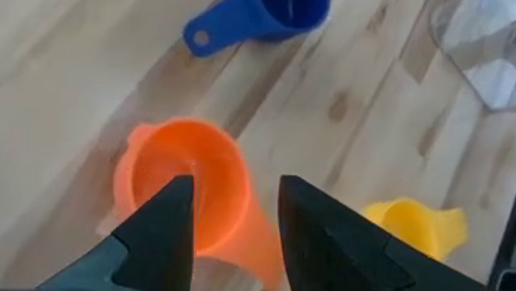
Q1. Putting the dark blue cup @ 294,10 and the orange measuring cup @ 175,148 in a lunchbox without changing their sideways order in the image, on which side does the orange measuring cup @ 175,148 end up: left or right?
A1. Left

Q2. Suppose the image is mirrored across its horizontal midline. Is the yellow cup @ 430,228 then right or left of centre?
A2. Right

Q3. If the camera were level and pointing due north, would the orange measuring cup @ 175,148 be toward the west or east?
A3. West

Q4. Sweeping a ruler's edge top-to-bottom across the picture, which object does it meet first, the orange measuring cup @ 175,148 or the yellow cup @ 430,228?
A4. The orange measuring cup

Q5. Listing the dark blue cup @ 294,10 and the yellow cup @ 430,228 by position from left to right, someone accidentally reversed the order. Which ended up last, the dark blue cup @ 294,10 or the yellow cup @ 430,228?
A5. The dark blue cup

